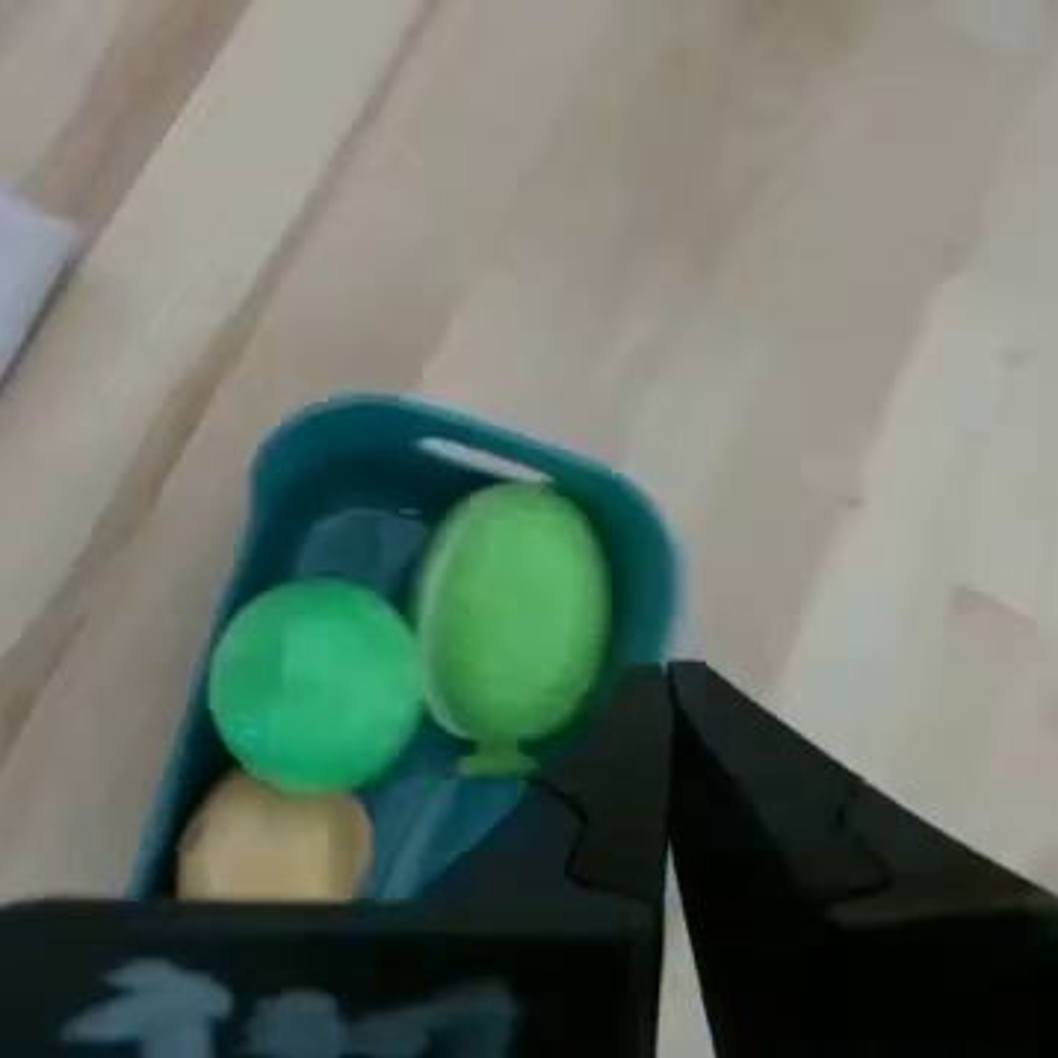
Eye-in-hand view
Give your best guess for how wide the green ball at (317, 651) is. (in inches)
1.8
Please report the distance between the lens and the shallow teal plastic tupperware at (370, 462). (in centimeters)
23.3
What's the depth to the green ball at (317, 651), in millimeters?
205
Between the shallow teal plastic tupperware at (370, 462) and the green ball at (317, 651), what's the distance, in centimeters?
5.1
